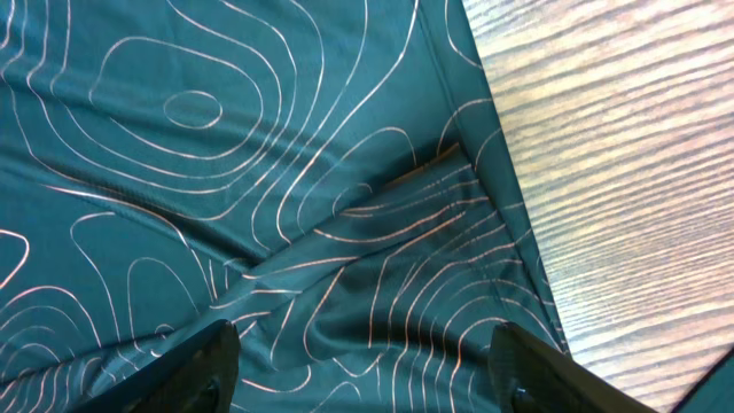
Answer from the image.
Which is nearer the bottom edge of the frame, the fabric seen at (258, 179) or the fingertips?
the fingertips
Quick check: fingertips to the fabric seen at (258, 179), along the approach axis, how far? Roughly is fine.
0.12 m
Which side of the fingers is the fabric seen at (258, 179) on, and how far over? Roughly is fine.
0.06 m left
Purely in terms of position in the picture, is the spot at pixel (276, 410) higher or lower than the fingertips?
lower
